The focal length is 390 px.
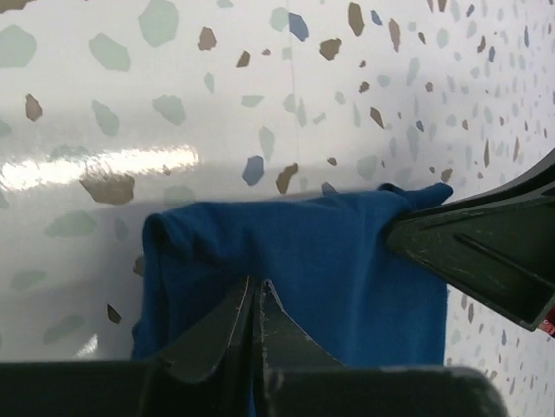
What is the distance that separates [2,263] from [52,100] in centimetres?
5.9

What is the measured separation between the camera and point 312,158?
0.221 m

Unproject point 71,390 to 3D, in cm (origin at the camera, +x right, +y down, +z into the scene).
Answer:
(-1.7, 1.5, 3.1)

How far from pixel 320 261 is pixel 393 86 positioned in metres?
0.145

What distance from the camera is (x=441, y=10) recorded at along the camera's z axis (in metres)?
0.300

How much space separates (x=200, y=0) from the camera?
6.76 inches

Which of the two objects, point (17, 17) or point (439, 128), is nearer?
point (17, 17)

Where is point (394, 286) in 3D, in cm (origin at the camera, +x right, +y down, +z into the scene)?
(7.1, 4.8, 23.7)

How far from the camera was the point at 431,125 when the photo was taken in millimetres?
302

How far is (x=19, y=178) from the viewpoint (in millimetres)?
132

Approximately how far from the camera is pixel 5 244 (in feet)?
0.428

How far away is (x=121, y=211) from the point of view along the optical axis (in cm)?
15.5

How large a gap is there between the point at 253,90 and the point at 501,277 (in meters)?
0.154

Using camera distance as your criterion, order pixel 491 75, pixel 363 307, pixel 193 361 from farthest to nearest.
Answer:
pixel 491 75 > pixel 363 307 > pixel 193 361

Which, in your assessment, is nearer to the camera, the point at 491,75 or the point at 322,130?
the point at 322,130

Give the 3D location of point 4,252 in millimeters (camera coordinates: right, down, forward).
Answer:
(-93, 15, 130)

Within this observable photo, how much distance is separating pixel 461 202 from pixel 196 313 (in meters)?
0.155

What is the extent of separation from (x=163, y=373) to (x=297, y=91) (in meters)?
0.192

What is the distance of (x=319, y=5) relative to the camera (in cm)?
21.7

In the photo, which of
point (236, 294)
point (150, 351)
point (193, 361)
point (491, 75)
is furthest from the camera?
point (491, 75)

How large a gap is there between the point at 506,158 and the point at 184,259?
0.374 m

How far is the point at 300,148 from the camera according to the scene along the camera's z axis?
21.5 centimetres

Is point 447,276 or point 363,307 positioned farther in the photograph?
point 363,307
